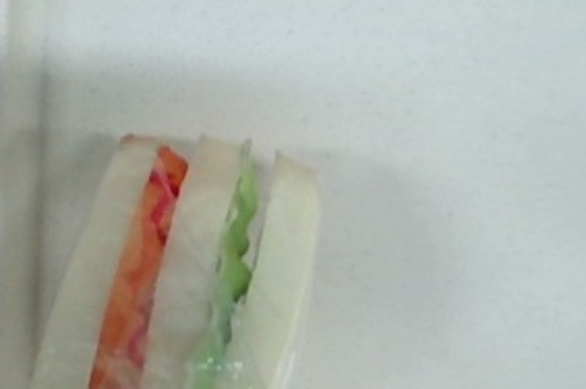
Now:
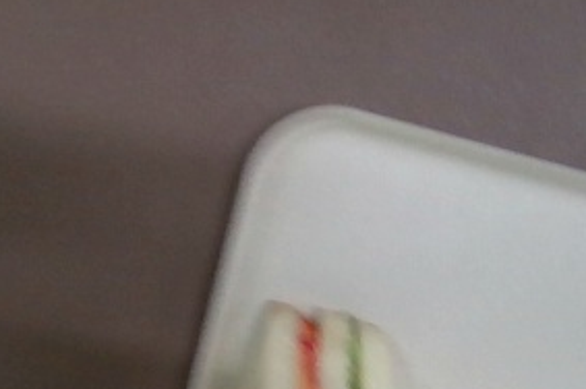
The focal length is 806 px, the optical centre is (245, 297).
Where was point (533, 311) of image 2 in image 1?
[466, 59]
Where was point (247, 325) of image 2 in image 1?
[62, 138]
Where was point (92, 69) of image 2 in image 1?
out of view
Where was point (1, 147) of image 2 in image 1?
out of view
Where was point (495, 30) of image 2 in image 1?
out of view
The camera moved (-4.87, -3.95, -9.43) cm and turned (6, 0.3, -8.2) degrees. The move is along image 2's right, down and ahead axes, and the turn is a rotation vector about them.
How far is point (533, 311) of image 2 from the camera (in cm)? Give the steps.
Same point in image 1: (466, 59)
Lens distortion: small
Without the rotation = (466, 59) rotated by (-6, -0.3, 8.2) degrees = (481, 181)
Disparity in y = 181 - 311 = -130 px
Pixels from centre = 181 - 297 = -116 px
Depth = (focal length * move down - pixels from centre * move ahead) / disparity = (806 * (-3.95) - (-116) * (-9.43)) / (-130) = (-3183.7 - 1093.88) / (-130) = -4277.58 / (-130) = 32.9 cm
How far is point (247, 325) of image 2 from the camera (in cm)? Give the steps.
Same point in image 1: (62, 138)
Lens distortion: small
Without the rotation = (62, 138) rotated by (-6, -0.3, 8.2) degrees = (79, 200)
Disparity in x = 79 - 247 = -168 px
Pixels from centre = 79 - 245 = -166 px
Depth = (focal length * move right - pixels from centre * move ahead) / disparity = (806 * (-4.87) - (-166) * (-9.43)) / (-168) = (-3925.22 - 1565.38) / (-168) = -5490.6 / (-168) = 32.7 cm
